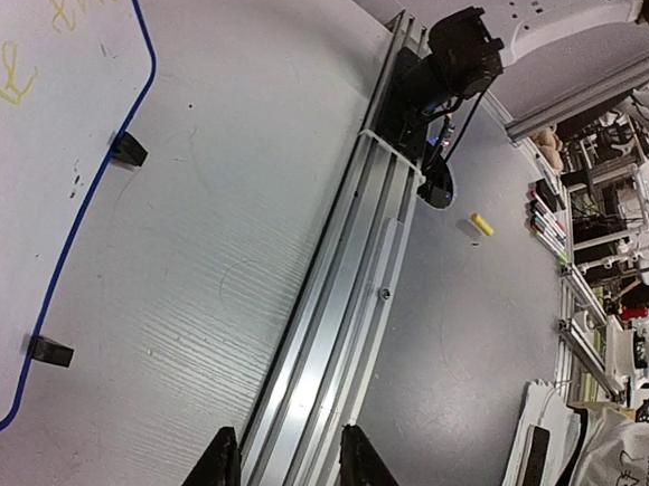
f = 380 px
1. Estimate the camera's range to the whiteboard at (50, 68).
approx. 16.4 centimetres
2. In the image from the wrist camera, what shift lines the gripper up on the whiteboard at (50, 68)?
left: 13.4 centimetres, then up: 10.5 centimetres
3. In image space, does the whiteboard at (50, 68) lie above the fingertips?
yes
